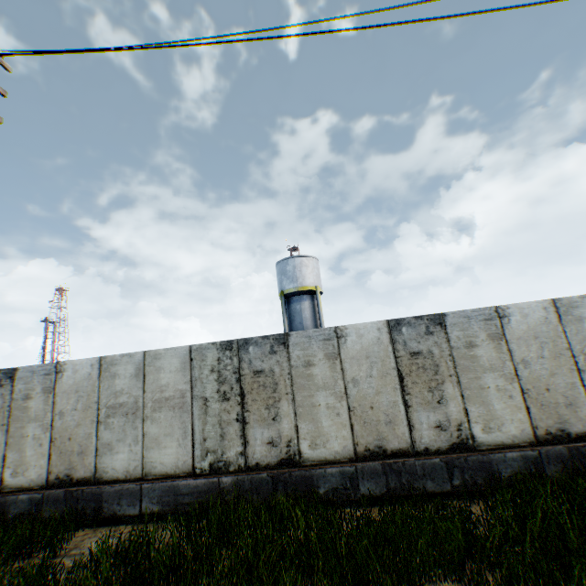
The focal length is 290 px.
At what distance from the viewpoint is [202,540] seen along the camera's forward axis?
5.07 meters

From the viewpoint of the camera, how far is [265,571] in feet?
12.3

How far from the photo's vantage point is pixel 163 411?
23.2ft

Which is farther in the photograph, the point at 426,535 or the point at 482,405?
the point at 482,405

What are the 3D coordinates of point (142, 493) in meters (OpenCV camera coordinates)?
(-3.42, 4.57, 6.66)

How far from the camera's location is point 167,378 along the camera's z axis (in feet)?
23.8

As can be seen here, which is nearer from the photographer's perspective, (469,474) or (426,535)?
(426,535)

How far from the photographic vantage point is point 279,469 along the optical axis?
647 centimetres

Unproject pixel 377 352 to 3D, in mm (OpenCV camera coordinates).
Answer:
(1971, 1396, 6820)

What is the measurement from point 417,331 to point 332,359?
208 cm

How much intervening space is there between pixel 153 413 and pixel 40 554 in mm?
3011

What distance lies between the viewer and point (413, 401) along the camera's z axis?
648 cm

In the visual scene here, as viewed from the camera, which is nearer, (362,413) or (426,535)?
(426,535)

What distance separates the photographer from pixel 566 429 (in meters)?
6.02

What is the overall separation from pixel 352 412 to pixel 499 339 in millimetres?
3698

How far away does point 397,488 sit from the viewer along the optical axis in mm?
6094

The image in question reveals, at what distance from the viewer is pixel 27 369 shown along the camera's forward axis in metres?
7.77

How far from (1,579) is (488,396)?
375 inches

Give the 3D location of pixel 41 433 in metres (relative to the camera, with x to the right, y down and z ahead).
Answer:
(-6.27, 3.51, 7.31)

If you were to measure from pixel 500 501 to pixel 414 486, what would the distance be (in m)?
1.54

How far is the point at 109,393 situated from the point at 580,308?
37.0 ft
